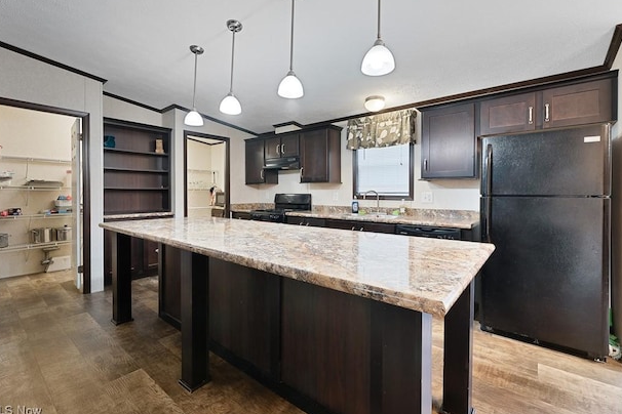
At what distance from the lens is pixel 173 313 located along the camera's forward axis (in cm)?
254

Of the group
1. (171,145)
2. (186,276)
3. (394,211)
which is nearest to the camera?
(186,276)

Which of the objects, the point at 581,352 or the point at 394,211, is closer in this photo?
the point at 581,352

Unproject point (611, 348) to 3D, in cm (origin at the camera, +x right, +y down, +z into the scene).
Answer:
(212, 100, 202)

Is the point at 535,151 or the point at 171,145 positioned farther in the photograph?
the point at 171,145

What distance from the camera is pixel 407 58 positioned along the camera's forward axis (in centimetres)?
247

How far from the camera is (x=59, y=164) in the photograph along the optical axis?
14.0ft

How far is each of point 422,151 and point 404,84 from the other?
76 cm

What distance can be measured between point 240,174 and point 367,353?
436cm

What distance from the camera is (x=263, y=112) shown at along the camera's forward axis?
4.16 meters

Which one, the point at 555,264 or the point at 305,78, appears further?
the point at 305,78

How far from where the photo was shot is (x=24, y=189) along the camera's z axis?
156 inches

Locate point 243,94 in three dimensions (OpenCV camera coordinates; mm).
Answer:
(-840, -1407, 3582)

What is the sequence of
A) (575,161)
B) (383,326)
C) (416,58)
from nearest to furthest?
(383,326) < (575,161) < (416,58)

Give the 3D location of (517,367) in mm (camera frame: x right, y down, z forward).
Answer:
(1390, 1079, 1926)

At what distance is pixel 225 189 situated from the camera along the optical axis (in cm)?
502

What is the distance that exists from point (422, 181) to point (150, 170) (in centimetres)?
394

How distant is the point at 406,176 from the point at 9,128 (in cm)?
529

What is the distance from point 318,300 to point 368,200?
107 inches

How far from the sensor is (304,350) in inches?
60.1

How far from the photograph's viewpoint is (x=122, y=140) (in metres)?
4.23

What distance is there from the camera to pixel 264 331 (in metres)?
1.73

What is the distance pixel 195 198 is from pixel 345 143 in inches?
145
